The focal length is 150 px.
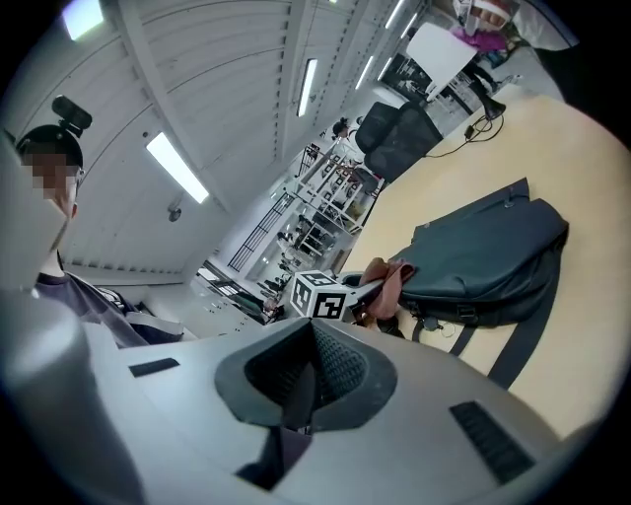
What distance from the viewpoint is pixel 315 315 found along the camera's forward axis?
0.754ft

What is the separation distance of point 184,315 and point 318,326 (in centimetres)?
280.2

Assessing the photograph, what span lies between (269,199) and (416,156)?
3.853 m

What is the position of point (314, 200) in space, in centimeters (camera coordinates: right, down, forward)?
(1.2, -122.5, 362.4)

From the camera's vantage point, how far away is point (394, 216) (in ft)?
2.024

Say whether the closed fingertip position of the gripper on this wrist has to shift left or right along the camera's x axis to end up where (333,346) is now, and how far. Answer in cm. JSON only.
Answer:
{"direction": "right", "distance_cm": 1.9}

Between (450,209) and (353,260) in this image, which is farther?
(353,260)

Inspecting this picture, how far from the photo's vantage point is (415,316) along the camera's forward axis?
24.1cm

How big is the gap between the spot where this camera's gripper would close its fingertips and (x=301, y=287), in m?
0.143

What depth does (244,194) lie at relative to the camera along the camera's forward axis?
3.414 meters

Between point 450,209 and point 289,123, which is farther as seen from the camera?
point 289,123

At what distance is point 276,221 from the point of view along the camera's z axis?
3951 mm

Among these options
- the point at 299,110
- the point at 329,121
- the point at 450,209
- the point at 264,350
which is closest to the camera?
the point at 264,350

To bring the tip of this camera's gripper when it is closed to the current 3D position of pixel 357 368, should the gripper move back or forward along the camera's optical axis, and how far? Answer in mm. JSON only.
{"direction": "back", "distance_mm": 47}

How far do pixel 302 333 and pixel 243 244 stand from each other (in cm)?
421.3

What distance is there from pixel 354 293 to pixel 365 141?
1.016 metres

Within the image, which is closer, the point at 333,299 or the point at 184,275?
the point at 333,299

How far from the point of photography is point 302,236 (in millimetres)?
3877

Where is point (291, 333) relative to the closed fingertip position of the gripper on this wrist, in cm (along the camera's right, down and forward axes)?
(-0.7, -0.2, -2.3)

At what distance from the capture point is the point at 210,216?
9.093ft

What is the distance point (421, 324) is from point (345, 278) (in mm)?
181

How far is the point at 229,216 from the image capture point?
329.2 cm

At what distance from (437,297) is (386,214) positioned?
2.079 ft

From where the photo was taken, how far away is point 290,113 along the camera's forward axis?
242.7 centimetres

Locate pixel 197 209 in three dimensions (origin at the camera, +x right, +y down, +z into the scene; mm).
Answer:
(-2120, -733, 2282)

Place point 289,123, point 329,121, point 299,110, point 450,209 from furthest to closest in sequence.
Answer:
point 329,121 > point 289,123 > point 299,110 > point 450,209

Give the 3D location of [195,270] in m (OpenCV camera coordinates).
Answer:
(-2.707, 0.486, 2.892)
